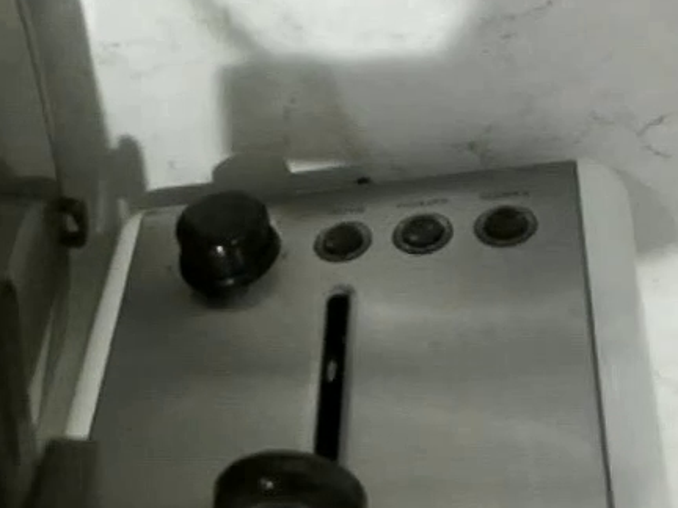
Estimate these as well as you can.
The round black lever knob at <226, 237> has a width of 2.8 centimeters.
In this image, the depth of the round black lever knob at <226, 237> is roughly 32.2 centimeters.
